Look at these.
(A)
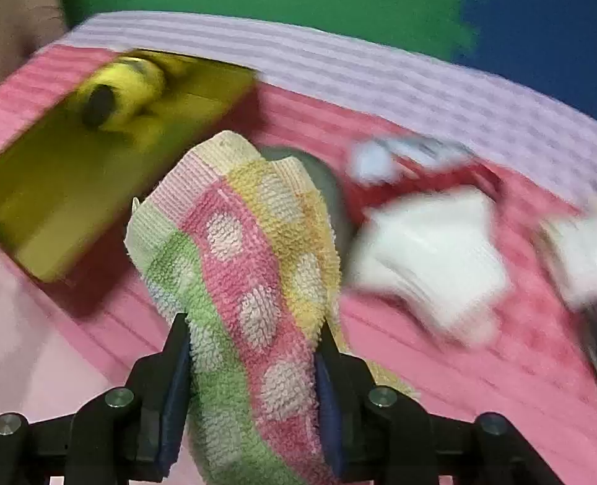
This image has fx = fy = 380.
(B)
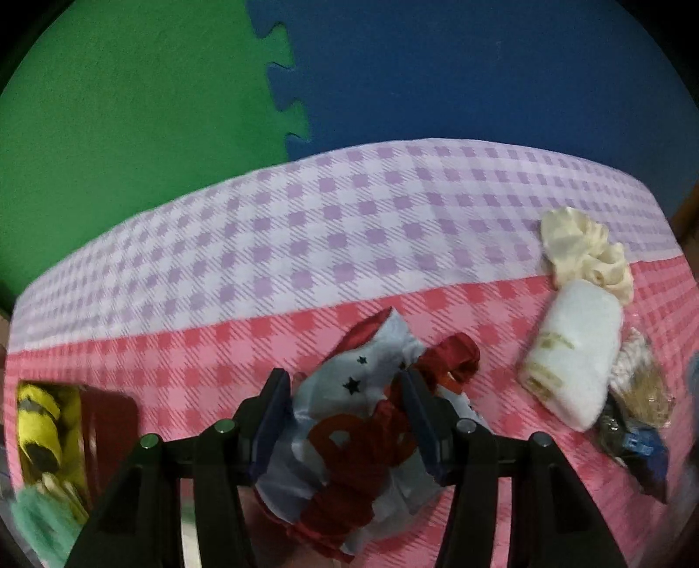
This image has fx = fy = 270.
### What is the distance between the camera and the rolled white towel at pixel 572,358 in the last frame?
9.8 cm

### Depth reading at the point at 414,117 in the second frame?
19.0 cm

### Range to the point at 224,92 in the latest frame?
14.8 cm

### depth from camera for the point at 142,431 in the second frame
12.5 cm

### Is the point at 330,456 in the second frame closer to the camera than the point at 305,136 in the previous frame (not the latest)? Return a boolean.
True

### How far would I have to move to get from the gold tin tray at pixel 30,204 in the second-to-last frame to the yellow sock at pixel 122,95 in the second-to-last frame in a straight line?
13.8 cm

